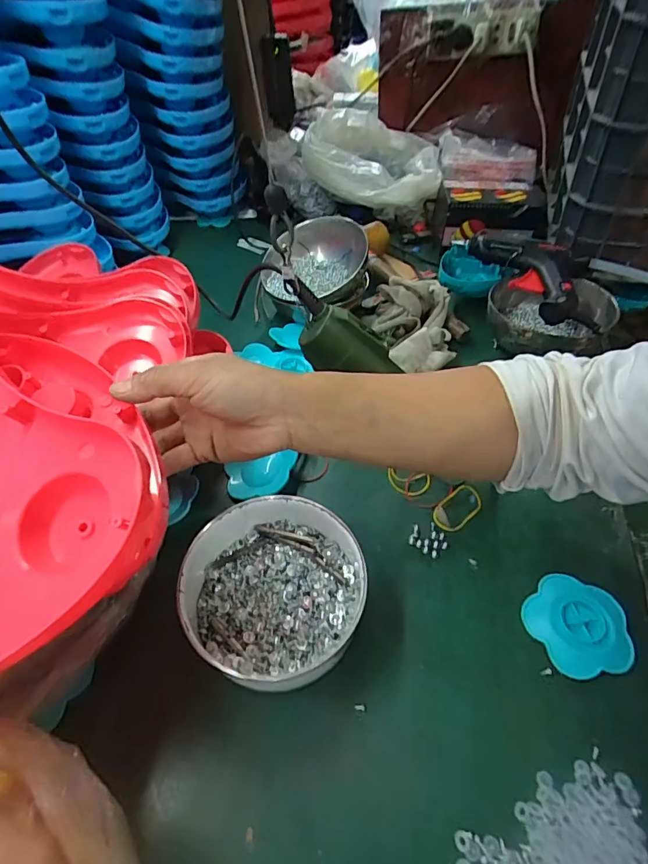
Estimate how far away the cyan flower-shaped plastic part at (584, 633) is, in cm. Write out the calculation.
Edges: (522, 622), (627, 622)
Real size ≈ 8.7 cm
Apparent size = 627 - 522 = 105 px
Focal length ≈ 470 px
Depth = focal length · real size / apparent size = 470 · 8.7 / 105 = 38.9 cm
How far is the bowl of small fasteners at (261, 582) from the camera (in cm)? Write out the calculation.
Edges: (273, 495), (273, 693)
Real size ≈ 15.8 cm
Apparent size = 693 - 495 = 198 px
Depth = focal length · real size / apparent size = 470 · 15.8 / 198 = 37.5 cm
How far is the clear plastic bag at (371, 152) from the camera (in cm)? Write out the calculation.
Edges: (306, 131), (435, 197)
Real size ≈ 24.4 cm
Apparent size = √((435 - 306)² + (197 - 131)²) = 145 px
Depth = focal length · real size / apparent size = 470 · 24.4 / 145 = 79.1 cm
